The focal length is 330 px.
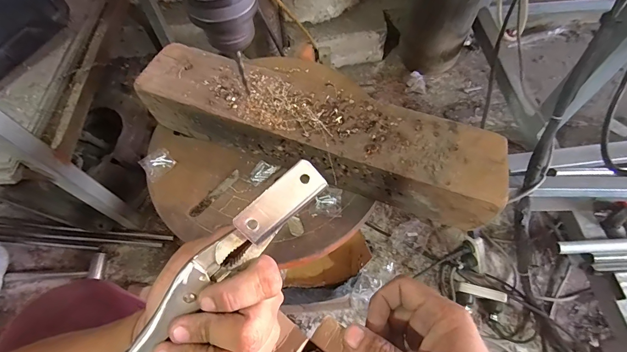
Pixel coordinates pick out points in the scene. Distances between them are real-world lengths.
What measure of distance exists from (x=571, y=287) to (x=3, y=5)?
4.649ft

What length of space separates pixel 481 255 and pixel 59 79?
1.044 m

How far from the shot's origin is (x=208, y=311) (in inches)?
8.69

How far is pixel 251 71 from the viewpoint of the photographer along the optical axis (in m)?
0.389

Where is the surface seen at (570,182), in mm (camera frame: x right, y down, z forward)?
(594, 16, 772)

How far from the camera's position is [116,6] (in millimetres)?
839

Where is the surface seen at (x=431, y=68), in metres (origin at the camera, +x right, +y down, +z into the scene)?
(0.401, -0.365, 1.135)

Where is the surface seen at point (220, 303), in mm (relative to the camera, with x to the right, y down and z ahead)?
(-60, 83, 216)

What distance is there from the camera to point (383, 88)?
3.822 feet

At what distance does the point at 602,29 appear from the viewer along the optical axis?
584 mm

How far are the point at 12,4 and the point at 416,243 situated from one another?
1052 mm

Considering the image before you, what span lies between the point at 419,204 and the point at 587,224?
63.6cm

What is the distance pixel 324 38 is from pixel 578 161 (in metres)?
0.797

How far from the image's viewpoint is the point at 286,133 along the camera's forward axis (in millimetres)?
350

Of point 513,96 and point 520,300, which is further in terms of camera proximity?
point 513,96

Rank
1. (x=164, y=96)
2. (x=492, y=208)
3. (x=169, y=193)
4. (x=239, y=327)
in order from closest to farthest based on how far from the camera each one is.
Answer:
(x=239, y=327)
(x=492, y=208)
(x=164, y=96)
(x=169, y=193)

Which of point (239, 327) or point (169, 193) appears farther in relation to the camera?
point (169, 193)

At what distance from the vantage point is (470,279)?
0.860 metres

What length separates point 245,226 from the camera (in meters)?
0.206

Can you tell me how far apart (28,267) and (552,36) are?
6.168 feet

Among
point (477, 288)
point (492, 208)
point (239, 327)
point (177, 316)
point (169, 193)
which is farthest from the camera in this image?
point (477, 288)

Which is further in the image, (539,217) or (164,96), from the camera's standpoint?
(539,217)

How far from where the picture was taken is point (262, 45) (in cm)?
53.0
